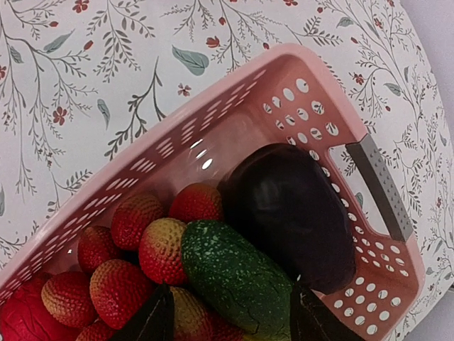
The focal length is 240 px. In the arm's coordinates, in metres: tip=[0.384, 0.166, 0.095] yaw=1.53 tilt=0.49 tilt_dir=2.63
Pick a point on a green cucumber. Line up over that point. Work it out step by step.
Green cucumber: at (240, 282)
Spot straight below the gripper: (231, 292)
Gap right in the picture: about 0.003 m
Gap up in the picture: about 0.004 m
Picture right, in the arm's axes = (cos(yaw), sin(yaw)) = (cos(1.53), sin(1.53)) = (0.041, 0.999)
Picture up, in the arm's axes = (-sin(yaw), cos(yaw)) = (-0.999, 0.041)
Move = gap right * picture right + gap up * picture up = 0.003 * (0.041, 0.999) + 0.004 * (-0.999, 0.041) = (-0.004, 0.003) m
Goal = tip + move = (0.384, 0.166) + (-0.004, 0.003) = (0.380, 0.169) m
Distance to move = sqrt((-0.004)^2 + 0.003^2) = 0.005 m
Lined up to begin with (within 0.02 m)? 0.005 < 0.02, so yes
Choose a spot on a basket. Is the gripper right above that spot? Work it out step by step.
Basket: at (284, 97)
Spot straight below the gripper: (231, 292)
Gap right in the picture: about 0.046 m
Gap up in the picture: about 0.095 m
Picture right, in the arm's axes = (cos(yaw), sin(yaw)) = (cos(1.53), sin(1.53)) = (0.041, 0.999)
Picture up, in the arm's axes = (-sin(yaw), cos(yaw)) = (-0.999, 0.041)
Move = gap right * picture right + gap up * picture up = 0.046 * (0.041, 0.999) + 0.095 * (-0.999, 0.041) = (-0.093, 0.050) m
Goal = tip + move = (0.384, 0.166) + (-0.093, 0.050) = (0.291, 0.216) m
Distance to move = sqrt((-0.093)^2 + 0.050^2) = 0.106 m
Lined up (within 0.02 m)? 0.106 >= 0.02, so no
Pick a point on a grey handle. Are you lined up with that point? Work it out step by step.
Grey handle: at (364, 153)
Spot straight below the gripper: (231, 292)
Gap right in the picture: about 0.078 m
Gap up in the picture: about 0.058 m
Picture right, in the arm's axes = (cos(yaw), sin(yaw)) = (cos(1.53), sin(1.53)) = (0.041, 0.999)
Picture up, in the arm's axes = (-sin(yaw), cos(yaw)) = (-0.999, 0.041)
Move = gap right * picture right + gap up * picture up = 0.078 * (0.041, 0.999) + 0.058 * (-0.999, 0.041) = (-0.055, 0.080) m
Goal = tip + move = (0.384, 0.166) + (-0.055, 0.080) = (0.329, 0.246) m
Distance to move = sqrt((-0.055)^2 + 0.080^2) = 0.097 m
Lined up (within 0.02 m)? 0.097 >= 0.02, so no
